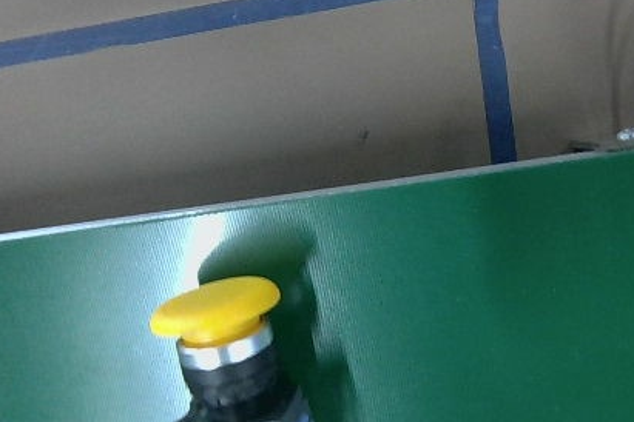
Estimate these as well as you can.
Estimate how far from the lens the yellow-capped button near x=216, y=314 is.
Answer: 21.1 cm or so.
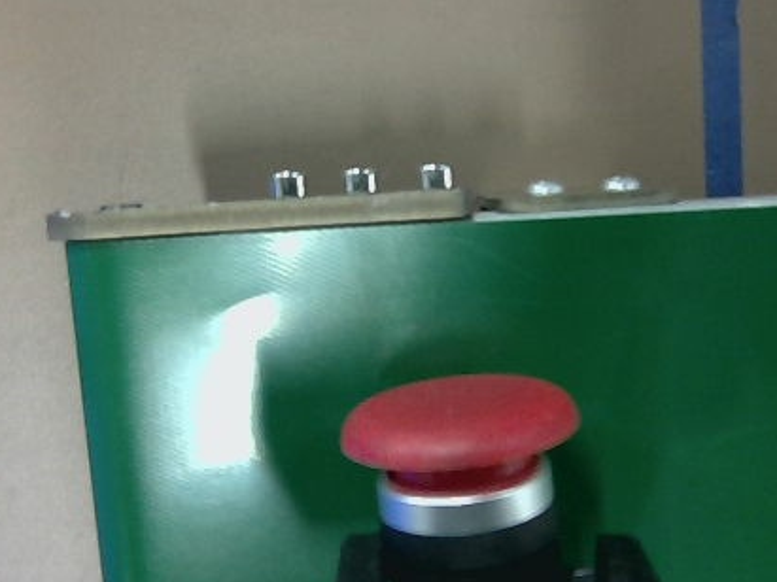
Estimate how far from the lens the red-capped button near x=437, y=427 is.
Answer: 15.2 cm or so.
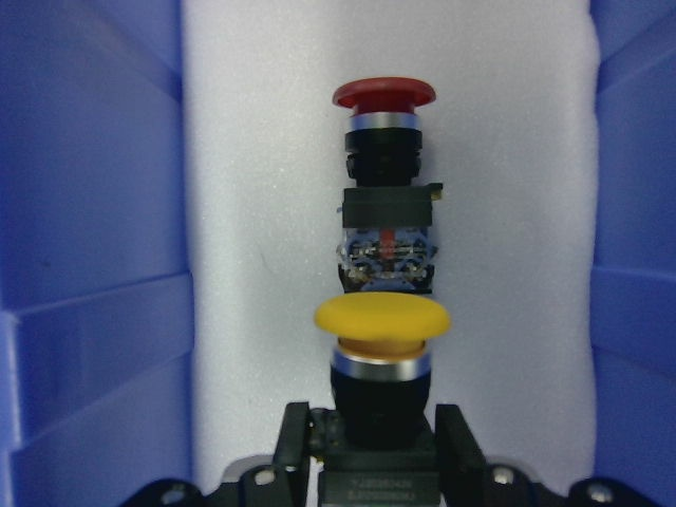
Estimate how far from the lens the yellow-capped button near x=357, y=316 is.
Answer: 14.6 cm or so.
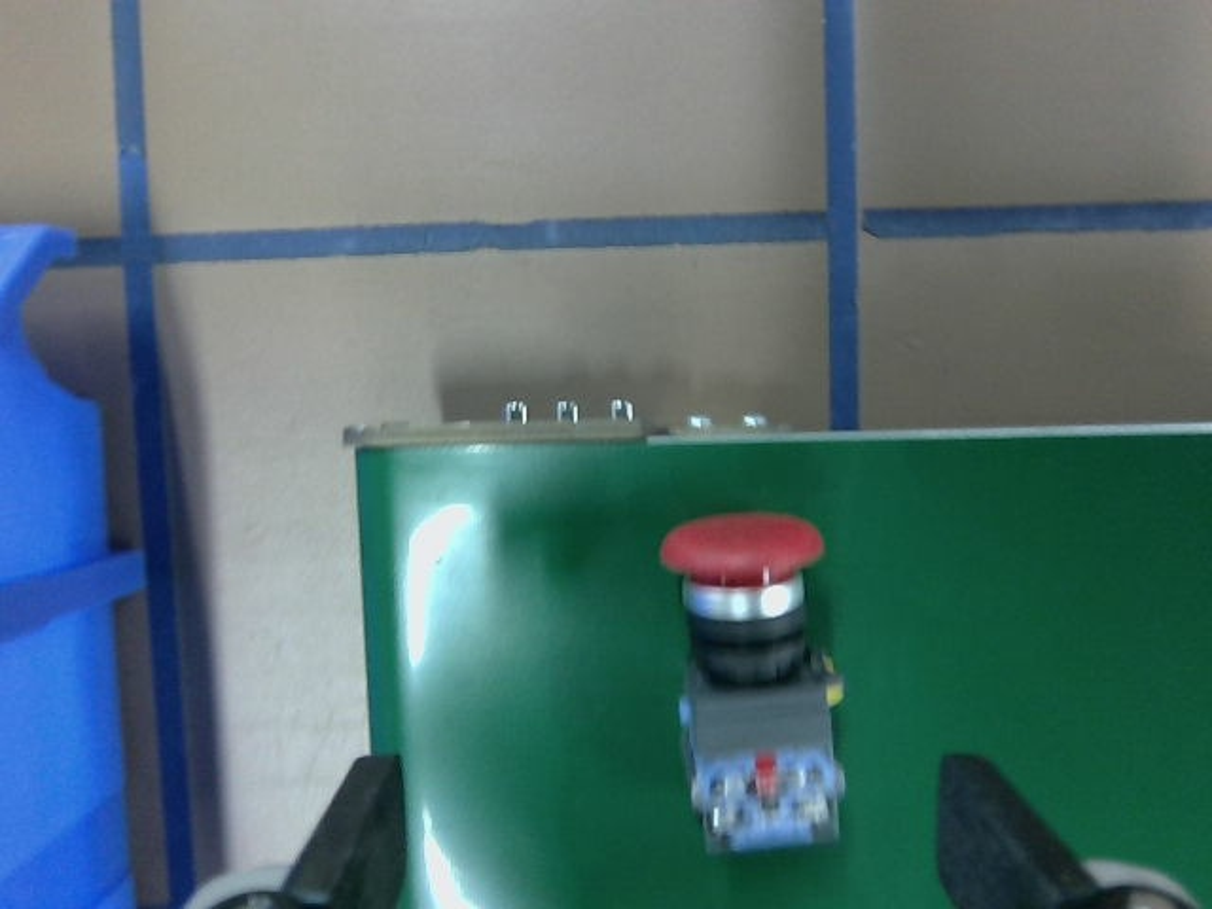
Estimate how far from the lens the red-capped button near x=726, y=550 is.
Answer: 22.9 cm or so.
